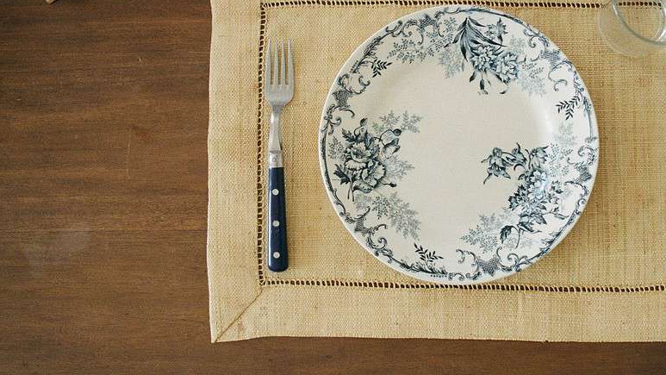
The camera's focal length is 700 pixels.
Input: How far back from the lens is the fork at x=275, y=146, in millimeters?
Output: 620 mm
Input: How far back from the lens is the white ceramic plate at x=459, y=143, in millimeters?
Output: 619 mm
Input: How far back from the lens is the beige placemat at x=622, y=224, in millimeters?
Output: 633 mm
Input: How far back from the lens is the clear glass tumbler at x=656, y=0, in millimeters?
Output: 646 mm
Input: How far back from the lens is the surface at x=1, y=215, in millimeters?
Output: 644 mm
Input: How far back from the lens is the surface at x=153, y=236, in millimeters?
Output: 638 mm
